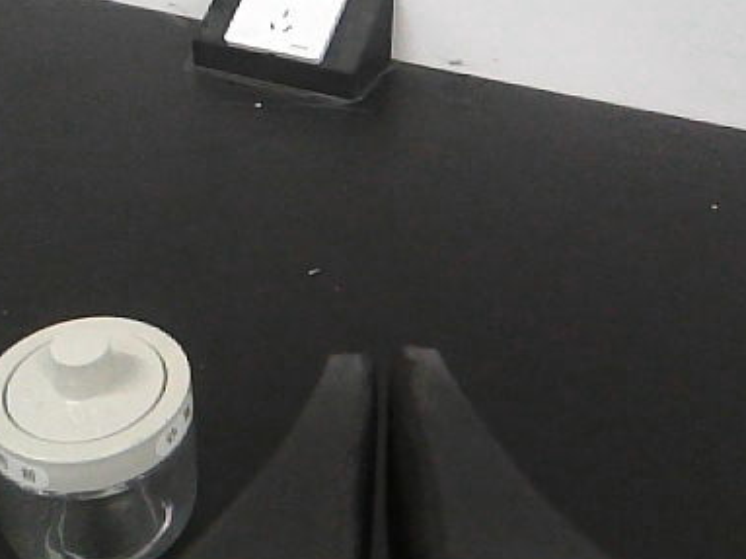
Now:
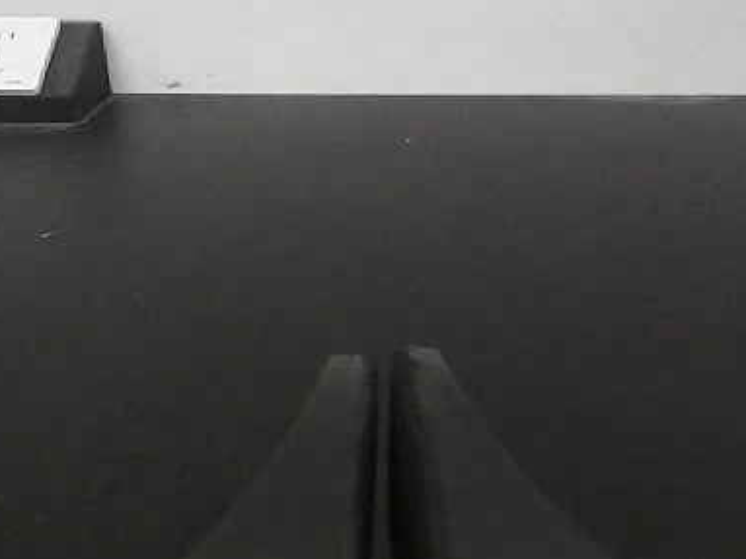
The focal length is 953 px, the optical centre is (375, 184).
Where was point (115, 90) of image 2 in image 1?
[395, 58]
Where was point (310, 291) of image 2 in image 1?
[585, 434]
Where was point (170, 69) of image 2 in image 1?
[454, 46]
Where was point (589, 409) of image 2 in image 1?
out of view
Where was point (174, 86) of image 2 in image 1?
[455, 64]
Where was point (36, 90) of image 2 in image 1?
[319, 59]
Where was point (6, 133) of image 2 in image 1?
[284, 101]
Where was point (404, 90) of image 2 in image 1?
[713, 118]
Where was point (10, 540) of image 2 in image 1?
out of view
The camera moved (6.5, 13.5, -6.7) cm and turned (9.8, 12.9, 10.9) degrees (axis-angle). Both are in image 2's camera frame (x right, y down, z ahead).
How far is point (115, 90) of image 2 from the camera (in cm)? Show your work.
Same point in image 1: (395, 58)
Lens distortion: small
Without the rotation = (395, 58) rotated by (-9.8, -12.9, -10.9) degrees = (170, 240)
Disparity in y = 240 − 90 = 150 px
Pixels from centre = 240 − 184 = 56 px
Depth = (focal length × move down − pixels from centre × move ahead) ÷ disparity = (953 × 13.5 − 56 × (-6.7)) ÷ 150 = (12865.5 − (-375.2)) ÷ 150 = 13240.7 ÷ 150 = 88.3 cm
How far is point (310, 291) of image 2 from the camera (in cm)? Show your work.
Same point in image 1: (585, 434)
Lens distortion: small
Without the rotation = (585, 434) rotated by (-9.8, -12.9, -10.9) degrees = (434, 581)
Disparity in y = 581 − 291 = 290 px
Pixels from centre = 581 − 184 = 397 px
Depth = (focal length × move down − pixels from centre × move ahead) ÷ disparity = (953 × 13.5 − 397 × (-6.7)) ÷ 290 = (12865.5 − (-2659.9)) ÷ 290 = 15525.4 ÷ 290 = 53.5 cm
